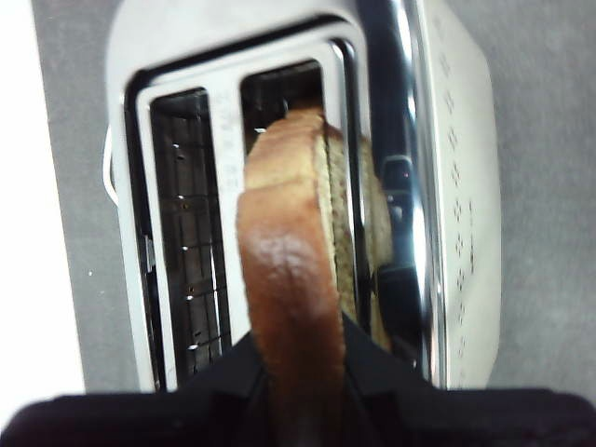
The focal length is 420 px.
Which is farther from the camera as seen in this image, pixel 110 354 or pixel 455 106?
pixel 110 354

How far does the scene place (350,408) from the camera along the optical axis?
8.5 centimetres

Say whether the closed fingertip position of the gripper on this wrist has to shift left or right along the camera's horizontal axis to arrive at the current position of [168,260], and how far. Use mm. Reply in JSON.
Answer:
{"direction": "left", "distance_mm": 65}

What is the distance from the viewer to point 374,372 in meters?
0.084

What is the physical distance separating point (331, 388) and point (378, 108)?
8.6 cm

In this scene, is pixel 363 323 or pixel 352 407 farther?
pixel 363 323

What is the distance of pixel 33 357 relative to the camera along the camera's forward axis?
52.9 centimetres

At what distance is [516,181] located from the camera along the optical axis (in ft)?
0.917

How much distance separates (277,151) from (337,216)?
5.1cm

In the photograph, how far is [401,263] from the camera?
13.7 centimetres

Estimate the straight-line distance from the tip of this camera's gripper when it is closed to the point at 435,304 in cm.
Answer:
4.2

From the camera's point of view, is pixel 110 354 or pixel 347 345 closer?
pixel 347 345

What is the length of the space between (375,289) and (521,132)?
0.194m

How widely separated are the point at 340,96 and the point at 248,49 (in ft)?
0.145

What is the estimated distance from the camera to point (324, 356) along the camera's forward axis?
0.277 feet

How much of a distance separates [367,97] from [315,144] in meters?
0.046

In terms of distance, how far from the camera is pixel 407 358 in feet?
0.458

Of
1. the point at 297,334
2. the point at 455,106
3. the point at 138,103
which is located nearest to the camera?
the point at 297,334

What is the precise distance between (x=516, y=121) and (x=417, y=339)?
19.9cm

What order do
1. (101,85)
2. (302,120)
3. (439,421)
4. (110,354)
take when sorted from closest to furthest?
(439,421) < (302,120) < (101,85) < (110,354)

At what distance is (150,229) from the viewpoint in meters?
0.202

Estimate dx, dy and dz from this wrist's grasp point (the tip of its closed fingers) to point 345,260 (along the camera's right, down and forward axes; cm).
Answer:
(1.4, -1.5, 0.8)

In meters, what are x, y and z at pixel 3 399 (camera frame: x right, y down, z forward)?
(-0.355, 0.206, 0.496)

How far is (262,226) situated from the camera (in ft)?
0.262

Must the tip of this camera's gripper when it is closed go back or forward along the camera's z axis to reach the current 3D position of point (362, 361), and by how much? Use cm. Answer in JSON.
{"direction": "back", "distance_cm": 4.4}

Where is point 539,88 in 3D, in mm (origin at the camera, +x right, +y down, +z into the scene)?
(146, -85, 266)

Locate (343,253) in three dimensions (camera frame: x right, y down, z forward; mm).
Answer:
(13, 10, 141)
